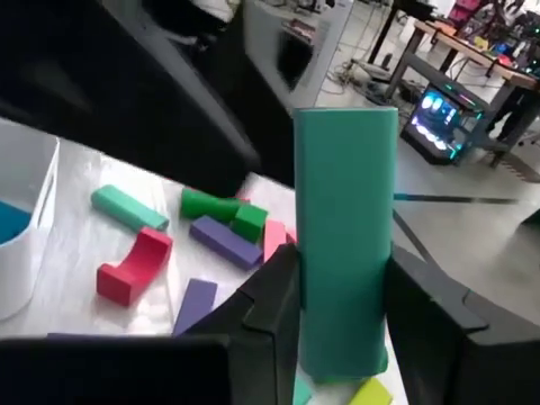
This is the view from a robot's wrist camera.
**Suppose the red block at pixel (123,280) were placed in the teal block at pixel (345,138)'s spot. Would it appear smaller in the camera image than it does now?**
No

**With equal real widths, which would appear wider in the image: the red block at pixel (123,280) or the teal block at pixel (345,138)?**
The teal block

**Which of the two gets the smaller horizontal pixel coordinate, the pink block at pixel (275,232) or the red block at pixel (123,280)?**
The red block

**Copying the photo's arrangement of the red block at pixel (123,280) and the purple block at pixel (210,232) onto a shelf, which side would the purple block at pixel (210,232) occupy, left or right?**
Right

